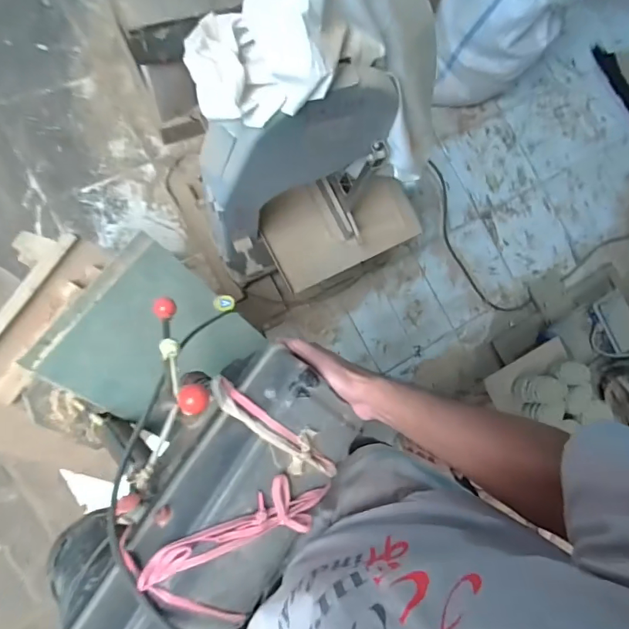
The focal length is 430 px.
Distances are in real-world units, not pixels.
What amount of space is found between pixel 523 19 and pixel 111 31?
48.00 inches

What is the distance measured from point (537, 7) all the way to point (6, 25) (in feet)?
4.985

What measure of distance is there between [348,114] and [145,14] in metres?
0.660

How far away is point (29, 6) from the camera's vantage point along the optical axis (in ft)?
4.587

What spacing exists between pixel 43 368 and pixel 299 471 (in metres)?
0.409

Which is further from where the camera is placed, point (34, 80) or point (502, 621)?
point (34, 80)

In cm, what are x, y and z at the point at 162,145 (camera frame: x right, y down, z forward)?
(-45.0, -50.9, 138.8)

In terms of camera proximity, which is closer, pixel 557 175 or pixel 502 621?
pixel 502 621

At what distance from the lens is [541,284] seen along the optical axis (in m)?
1.504

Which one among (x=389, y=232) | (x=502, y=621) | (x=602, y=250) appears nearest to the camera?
(x=502, y=621)

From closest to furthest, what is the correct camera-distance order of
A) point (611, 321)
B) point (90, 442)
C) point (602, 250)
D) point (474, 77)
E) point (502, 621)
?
1. point (502, 621)
2. point (90, 442)
3. point (611, 321)
4. point (474, 77)
5. point (602, 250)

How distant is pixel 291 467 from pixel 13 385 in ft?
1.966

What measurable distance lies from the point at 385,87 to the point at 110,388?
0.581m

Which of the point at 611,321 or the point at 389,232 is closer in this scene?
the point at 389,232

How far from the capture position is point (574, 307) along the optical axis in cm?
140.5

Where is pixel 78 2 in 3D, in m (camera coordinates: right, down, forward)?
(-0.696, -0.931, 1.412)

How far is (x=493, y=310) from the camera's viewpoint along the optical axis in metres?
1.465

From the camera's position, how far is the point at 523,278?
149.2 cm

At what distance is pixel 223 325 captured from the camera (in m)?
0.772

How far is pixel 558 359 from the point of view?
41.34 inches

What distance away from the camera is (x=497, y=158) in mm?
1562

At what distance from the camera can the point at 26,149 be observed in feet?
4.406

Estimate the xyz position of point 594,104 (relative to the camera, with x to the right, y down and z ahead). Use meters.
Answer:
(1.111, -0.828, 1.651)
